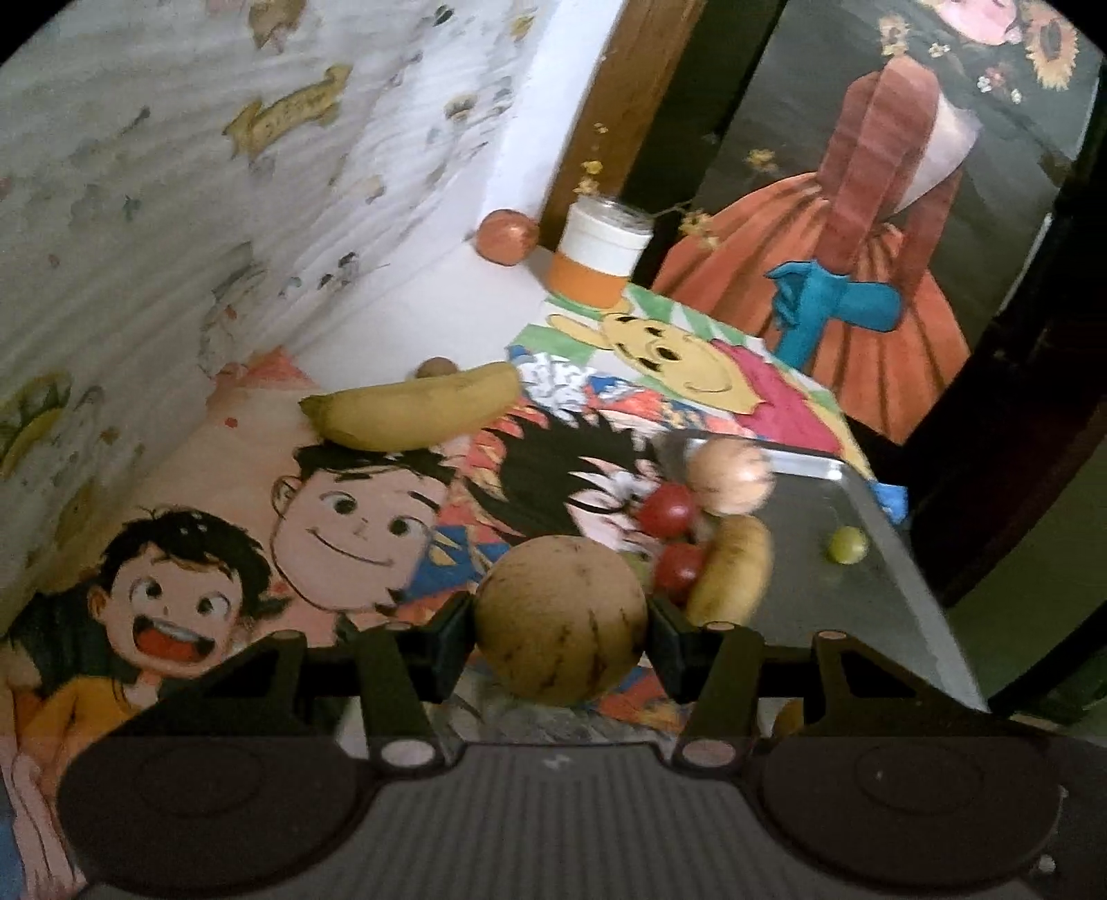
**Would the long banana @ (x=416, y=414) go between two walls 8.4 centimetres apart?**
Yes

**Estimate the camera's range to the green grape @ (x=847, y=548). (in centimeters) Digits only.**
30.9

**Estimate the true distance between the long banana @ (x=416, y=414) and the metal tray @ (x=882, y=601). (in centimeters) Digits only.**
32.7

